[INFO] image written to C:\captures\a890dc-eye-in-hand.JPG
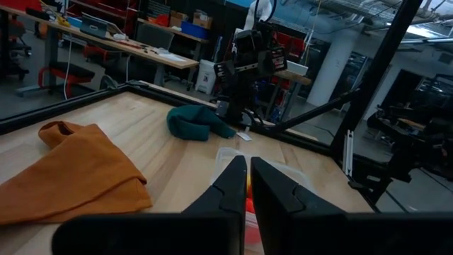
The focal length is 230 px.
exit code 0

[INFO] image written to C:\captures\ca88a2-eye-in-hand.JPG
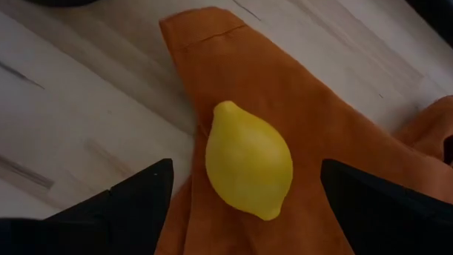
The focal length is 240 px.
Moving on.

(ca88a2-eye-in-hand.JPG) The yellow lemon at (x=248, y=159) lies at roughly 11cm from the camera.
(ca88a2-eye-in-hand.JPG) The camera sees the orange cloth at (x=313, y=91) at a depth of 14cm.
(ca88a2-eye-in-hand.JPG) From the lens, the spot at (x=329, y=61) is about 17cm away.
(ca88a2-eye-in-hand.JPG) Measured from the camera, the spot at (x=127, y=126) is 14cm away.
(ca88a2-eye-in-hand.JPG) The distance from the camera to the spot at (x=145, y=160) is 14cm.
